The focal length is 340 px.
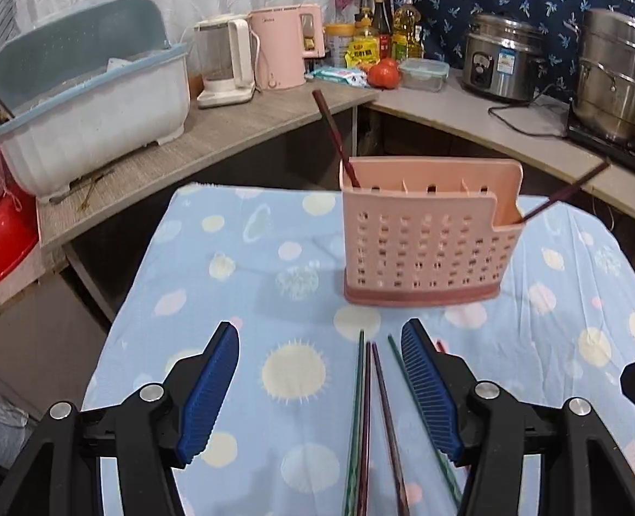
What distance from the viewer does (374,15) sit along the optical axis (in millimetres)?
942

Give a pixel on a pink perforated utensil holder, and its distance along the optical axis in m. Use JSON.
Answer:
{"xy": [426, 233], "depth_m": 0.290}

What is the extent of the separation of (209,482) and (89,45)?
77.2cm

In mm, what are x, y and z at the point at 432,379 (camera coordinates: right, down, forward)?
(32, 35, 86)

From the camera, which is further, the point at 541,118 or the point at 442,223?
the point at 541,118

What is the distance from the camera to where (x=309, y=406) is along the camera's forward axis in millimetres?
283

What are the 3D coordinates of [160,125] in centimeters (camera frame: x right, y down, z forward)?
(-29.7, -24.4, 54.6)

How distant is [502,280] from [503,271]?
46 millimetres

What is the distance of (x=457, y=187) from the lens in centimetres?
32.0

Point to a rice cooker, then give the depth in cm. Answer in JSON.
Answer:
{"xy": [503, 58], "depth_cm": 70.0}

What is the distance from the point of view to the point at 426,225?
281 millimetres

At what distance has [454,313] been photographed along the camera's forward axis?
343mm

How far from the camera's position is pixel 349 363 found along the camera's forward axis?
12.31 inches

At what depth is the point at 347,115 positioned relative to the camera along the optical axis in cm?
81.7

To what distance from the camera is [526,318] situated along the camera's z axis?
32.5 centimetres

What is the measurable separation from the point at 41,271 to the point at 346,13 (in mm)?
1269

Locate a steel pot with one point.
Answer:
(625, 80)

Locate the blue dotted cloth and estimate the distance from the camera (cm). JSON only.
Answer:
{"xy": [240, 265], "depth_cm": 41.3}

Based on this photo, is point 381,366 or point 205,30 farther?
point 205,30

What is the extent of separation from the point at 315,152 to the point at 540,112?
720 mm

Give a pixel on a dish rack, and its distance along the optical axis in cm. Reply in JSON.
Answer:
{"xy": [93, 96], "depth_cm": 41.0}

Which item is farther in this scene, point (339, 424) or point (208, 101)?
point (208, 101)
